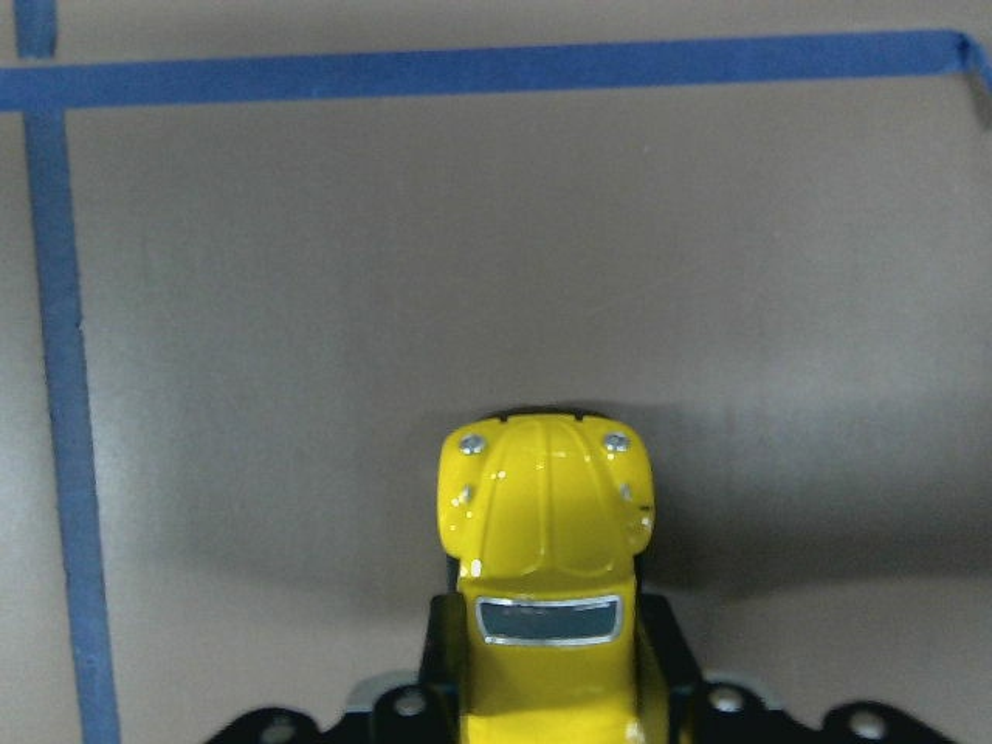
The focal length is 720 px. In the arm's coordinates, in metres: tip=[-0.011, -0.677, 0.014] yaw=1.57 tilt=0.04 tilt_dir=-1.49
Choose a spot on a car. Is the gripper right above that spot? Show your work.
Car: at (546, 492)
Going straight down, the gripper lands at: (555, 632)
Offset right in the picture ~ -0.002 m
Offset up in the picture ~ 0.034 m
Picture right, in the arm's axes = (cos(yaw), sin(yaw)) = (cos(1.57), sin(1.57)) = (0.001, 1.000)
Picture up, in the arm's axes = (-sin(yaw), cos(yaw)) = (-1.000, 0.001)
Move = offset right * picture right + offset up * picture up = -0.002 * (0.001, 1.000) + 0.034 * (-1.000, 0.001) = (-0.034, -0.002) m
Target = tip + move = (-0.011, -0.677) + (-0.034, -0.002) = (-0.045, -0.679) m
Distance to move = sqrt((-0.034)**2 + (-0.002)**2) = 0.034 m
Lined up (within 0.02 m)? 0.034 >= 0.02, so no
